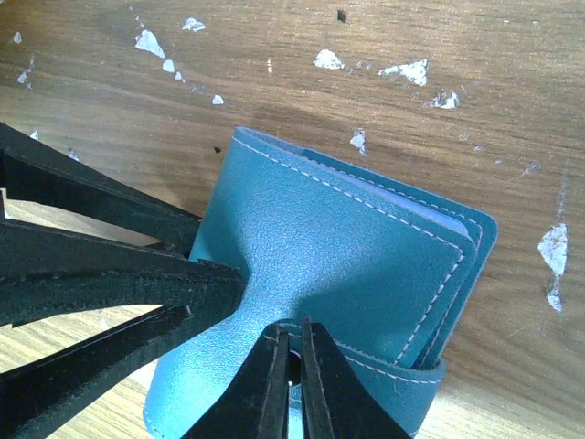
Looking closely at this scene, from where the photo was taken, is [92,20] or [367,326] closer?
[367,326]

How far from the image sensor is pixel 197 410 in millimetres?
109

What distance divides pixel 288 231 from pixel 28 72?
5.38 inches

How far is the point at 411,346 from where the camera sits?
3.50 inches

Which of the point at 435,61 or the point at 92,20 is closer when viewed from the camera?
the point at 435,61

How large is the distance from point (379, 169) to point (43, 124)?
139 millimetres

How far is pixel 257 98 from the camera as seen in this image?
0.376 feet

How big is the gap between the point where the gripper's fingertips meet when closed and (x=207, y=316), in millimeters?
25

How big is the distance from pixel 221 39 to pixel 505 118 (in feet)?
0.291

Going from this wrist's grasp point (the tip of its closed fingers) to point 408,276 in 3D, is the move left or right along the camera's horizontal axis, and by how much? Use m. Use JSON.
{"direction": "right", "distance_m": 0.027}

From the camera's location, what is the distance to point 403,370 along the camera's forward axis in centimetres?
8.9

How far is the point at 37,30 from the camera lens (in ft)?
0.470

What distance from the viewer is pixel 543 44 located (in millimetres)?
88

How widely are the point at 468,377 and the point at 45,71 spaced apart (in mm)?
190

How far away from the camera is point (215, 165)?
0.402 ft

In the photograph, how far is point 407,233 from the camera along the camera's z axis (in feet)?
0.281

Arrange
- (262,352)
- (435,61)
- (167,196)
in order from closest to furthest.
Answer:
(262,352)
(435,61)
(167,196)

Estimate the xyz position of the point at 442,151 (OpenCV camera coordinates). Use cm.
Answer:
(4.1, -1.9, 9.8)

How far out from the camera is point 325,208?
0.302 ft

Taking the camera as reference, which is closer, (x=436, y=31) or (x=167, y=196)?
(x=436, y=31)

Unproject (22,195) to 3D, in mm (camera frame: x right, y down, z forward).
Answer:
(-69, -7, 90)

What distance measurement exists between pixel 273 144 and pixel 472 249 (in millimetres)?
60

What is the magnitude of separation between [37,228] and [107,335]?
0.120 feet

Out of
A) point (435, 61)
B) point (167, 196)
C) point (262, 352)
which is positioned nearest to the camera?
point (262, 352)

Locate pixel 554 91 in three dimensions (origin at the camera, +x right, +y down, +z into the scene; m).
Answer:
(0.065, -0.032, 0.088)

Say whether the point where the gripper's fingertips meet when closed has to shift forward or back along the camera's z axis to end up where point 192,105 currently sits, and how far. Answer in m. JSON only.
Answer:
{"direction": "forward", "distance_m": 0.027}

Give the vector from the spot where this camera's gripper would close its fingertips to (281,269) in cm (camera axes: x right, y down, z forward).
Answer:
(-0.4, -2.0, 0.3)
